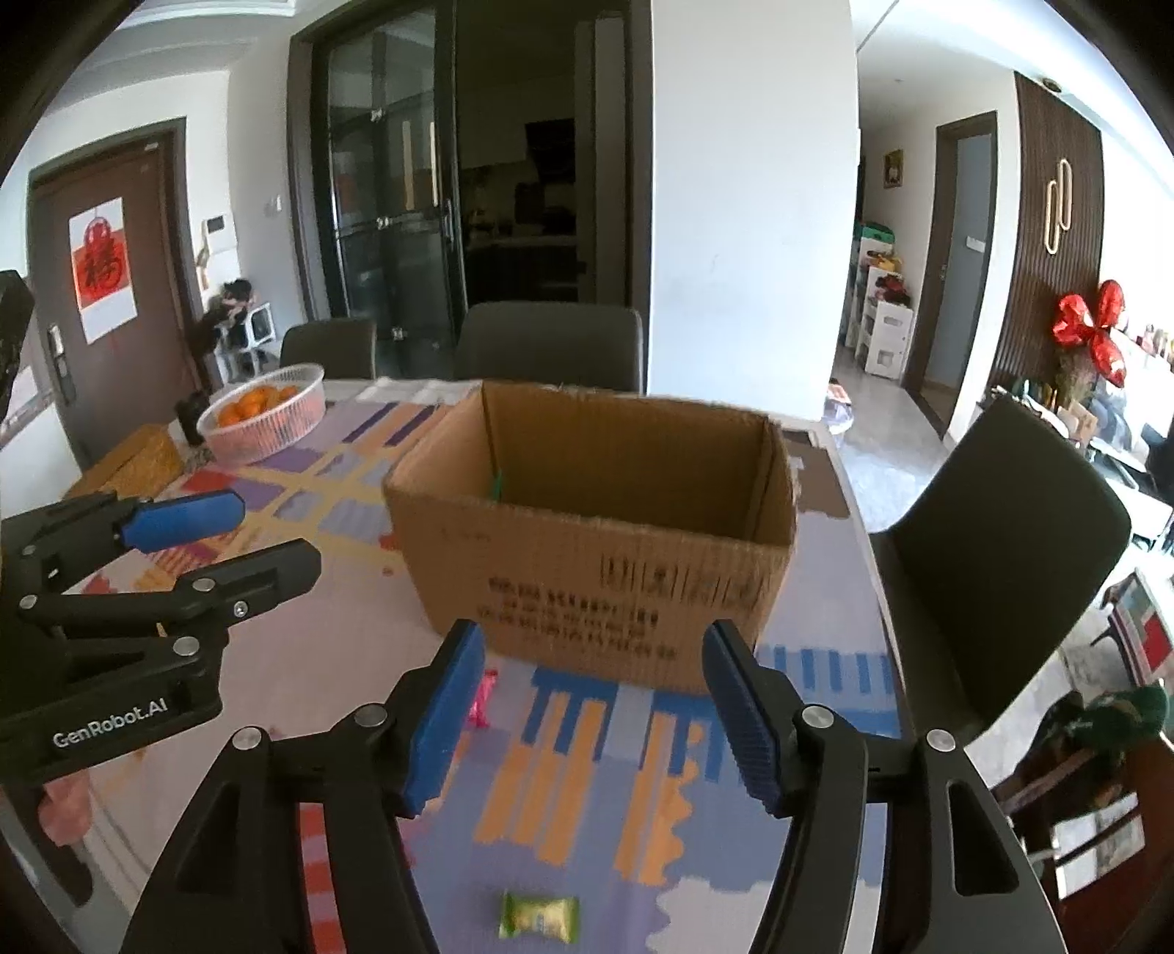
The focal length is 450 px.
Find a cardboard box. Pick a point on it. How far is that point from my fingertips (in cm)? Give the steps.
Where the fingertips would meet: pixel (597, 630), depth ≈ 12.9 cm
Cardboard box: pixel (593, 528), depth ≈ 21.4 cm
Forward = object depth − fingertip depth = 21.4 − 12.9 = 8.5 cm
Right of the fingertips ≈ -0.1 cm
Down from the fingertips ≈ -2.6 cm
Straight-line distance = √(forward² + right² + down²) = √(8.5² + (-0.1)² + (-2.6)²) = 8.9 cm
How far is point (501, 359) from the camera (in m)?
0.83
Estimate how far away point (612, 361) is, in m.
0.78
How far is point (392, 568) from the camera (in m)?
0.40
